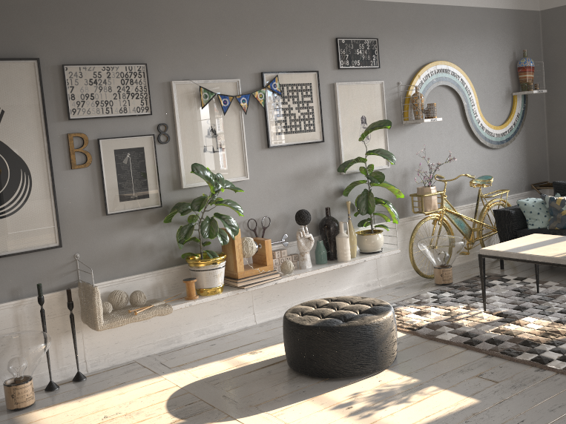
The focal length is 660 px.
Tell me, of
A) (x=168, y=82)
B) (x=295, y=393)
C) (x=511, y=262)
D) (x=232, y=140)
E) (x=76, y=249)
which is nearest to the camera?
(x=295, y=393)

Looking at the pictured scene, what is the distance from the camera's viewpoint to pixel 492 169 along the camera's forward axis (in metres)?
7.02

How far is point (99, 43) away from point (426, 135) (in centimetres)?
331

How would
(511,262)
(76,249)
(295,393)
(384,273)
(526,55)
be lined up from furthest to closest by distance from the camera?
(526,55), (511,262), (384,273), (76,249), (295,393)

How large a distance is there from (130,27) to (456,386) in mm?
3181

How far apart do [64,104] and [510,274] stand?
13.8ft

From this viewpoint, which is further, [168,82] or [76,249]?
[168,82]

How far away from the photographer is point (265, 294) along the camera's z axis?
211 inches

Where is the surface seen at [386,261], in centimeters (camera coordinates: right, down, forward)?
(97, 46, 615)

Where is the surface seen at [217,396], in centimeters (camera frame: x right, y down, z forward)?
(-38, 108, 391)

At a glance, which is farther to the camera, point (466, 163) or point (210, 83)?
point (466, 163)

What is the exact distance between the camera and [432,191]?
240 inches

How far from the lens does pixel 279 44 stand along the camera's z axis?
5.32 metres

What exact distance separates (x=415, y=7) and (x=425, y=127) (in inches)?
45.7

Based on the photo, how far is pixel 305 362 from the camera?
4021 millimetres

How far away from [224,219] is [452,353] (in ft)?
5.96

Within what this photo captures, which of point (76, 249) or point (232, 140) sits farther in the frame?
point (232, 140)

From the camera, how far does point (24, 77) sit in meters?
4.16

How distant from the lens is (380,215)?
5.76 metres

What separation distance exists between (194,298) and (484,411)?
2127mm

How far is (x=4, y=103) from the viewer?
13.5 feet

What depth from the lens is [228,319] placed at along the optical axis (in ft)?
17.0

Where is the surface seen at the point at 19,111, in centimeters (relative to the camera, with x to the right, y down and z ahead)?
(-167, -64, 416)
